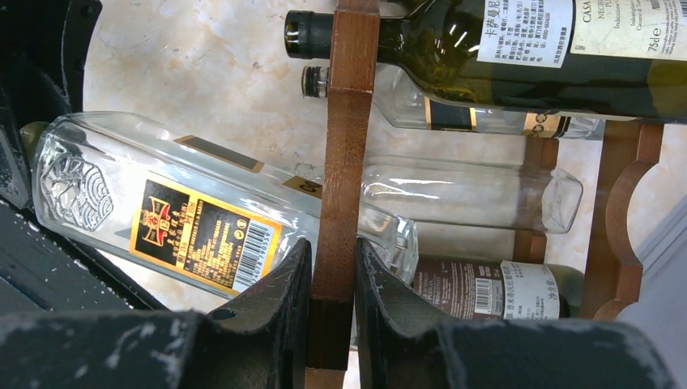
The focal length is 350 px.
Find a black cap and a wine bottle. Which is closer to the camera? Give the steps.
Black cap: pixel (309, 26), depth ≈ 21.5 cm
Wine bottle: pixel (122, 172), depth ≈ 16.9 cm
Comparison: 16.9 < 21.5
Closer: wine bottle
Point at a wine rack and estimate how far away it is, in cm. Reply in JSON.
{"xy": [630, 151], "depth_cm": 22.6}
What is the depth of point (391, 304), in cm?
8.1
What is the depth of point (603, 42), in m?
0.172
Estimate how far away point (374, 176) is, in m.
0.359
